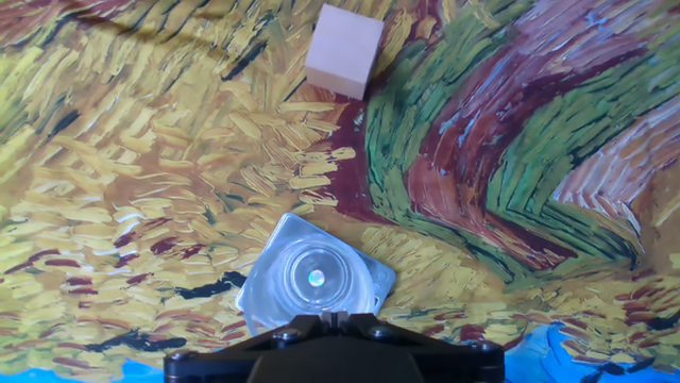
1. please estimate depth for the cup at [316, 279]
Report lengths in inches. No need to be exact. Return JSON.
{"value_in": 18}
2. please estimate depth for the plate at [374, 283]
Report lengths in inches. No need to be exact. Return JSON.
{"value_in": 18}
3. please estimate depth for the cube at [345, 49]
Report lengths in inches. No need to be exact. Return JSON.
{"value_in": 17}
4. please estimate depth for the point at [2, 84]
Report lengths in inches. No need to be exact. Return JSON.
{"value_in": 19}
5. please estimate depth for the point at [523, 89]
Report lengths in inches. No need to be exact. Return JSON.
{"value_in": 19}
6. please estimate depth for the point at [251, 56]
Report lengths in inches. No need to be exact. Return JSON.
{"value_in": 19}
